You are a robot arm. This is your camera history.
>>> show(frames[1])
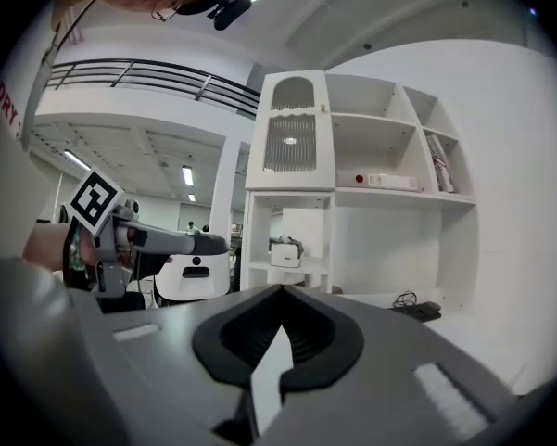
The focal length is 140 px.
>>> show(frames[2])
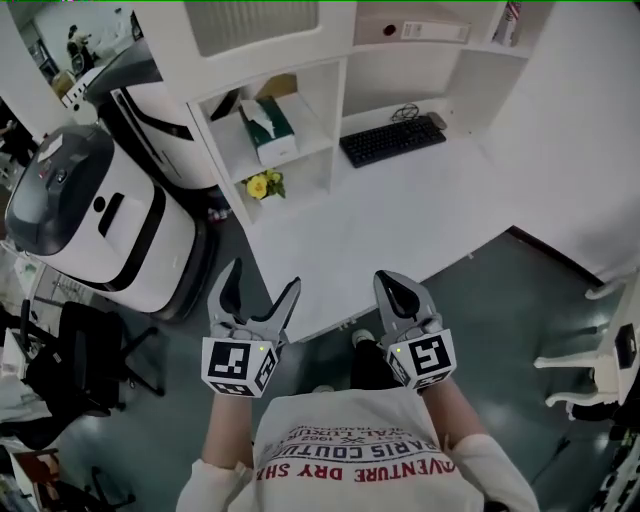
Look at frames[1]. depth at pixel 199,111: 144.4 cm
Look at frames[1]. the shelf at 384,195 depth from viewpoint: 39.3 cm
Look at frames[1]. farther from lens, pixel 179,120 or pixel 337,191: Pixel 179,120
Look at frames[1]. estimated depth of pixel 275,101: 48.2 cm
